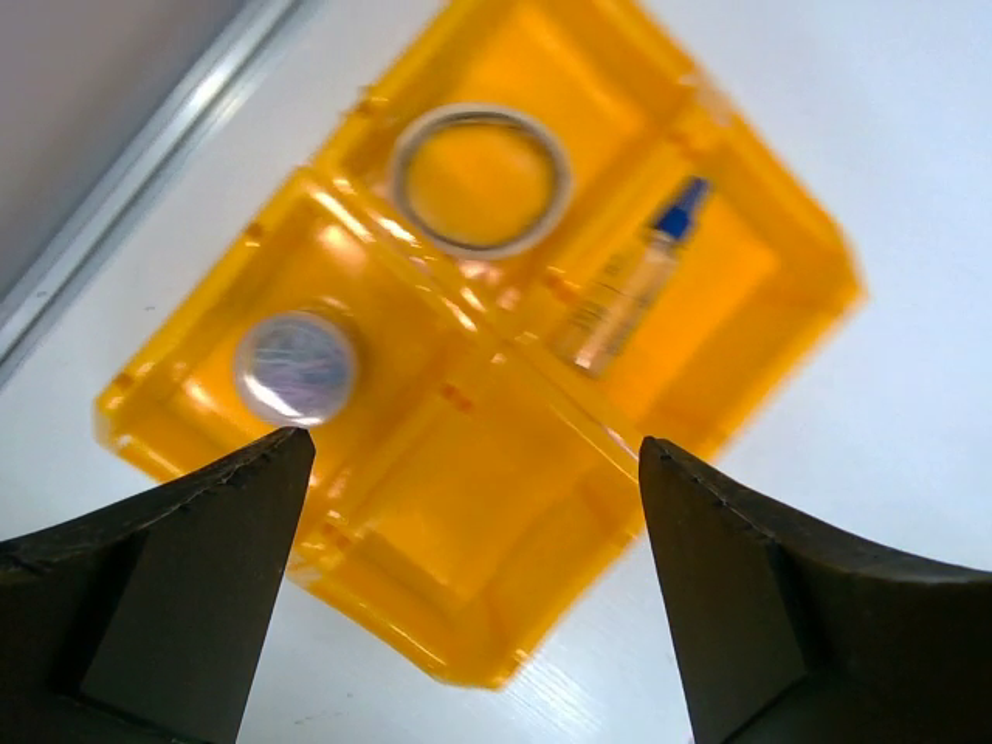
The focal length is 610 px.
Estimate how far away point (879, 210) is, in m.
0.384
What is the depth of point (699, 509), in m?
0.105
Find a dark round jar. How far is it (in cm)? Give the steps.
Location: (295, 368)
Edge pixels: (234, 370), (357, 370)
Apparent size = 357 - 234 = 123 px
Real size: about 5.8 cm
Distance = focal length * real size / apparent size = 610 * 5.8 / 123 = 28.8 cm
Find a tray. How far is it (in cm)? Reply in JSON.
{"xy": [450, 512], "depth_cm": 37.8}
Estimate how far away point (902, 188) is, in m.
0.383
